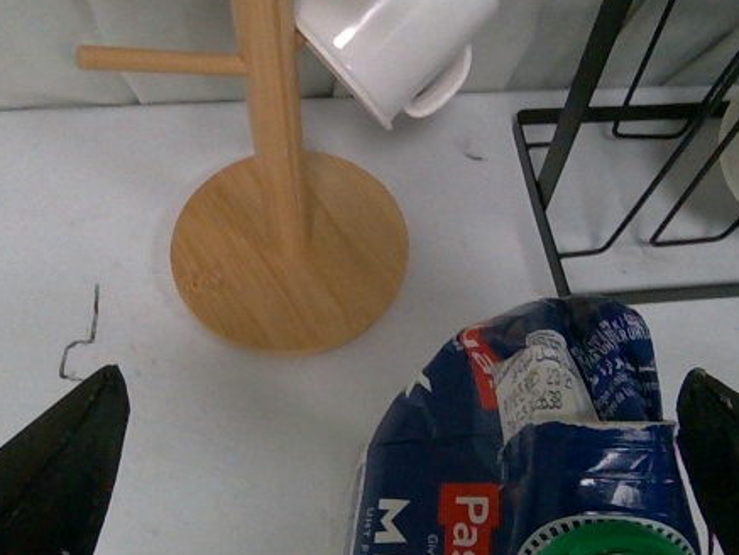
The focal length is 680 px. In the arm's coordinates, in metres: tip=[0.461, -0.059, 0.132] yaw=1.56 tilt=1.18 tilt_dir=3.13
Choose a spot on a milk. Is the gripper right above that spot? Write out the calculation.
Milk: at (531, 494)
Going straight down, the gripper lands at: (355, 538)
Gap right in the picture ≈ 0.024 m
Gap up in the picture ≈ -0.013 m (measured parallel to the ground, though from here the point appears above the landing spot)
Picture right, in the arm's axes = (cos(yaw), sin(yaw)) = (cos(1.56), sin(1.56)) = (0.011, 1.000)
Picture up, in the arm's axes = (-sin(yaw), cos(yaw)) = (-1.000, 0.011)
Move = gap right × picture right + gap up × picture up = 0.024 × (0.011, 1.000) + (-0.013) × (-1.000, 0.011) = (0.013, 0.024) m
New position = tip + move = (0.461, -0.059) + (0.013, 0.024) = (0.474, -0.035) m
Length of the move = √(0.013² + 0.024²) = 0.027 m
Lined up (within 0.02 m)? 0.027 ≥ 0.02, so no
